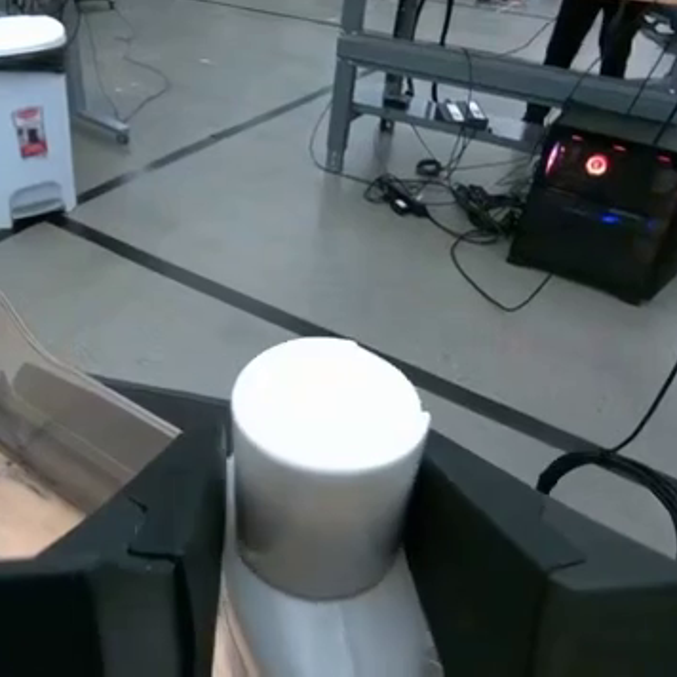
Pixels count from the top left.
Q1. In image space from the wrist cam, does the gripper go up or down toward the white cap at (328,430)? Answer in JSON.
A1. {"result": "up"}

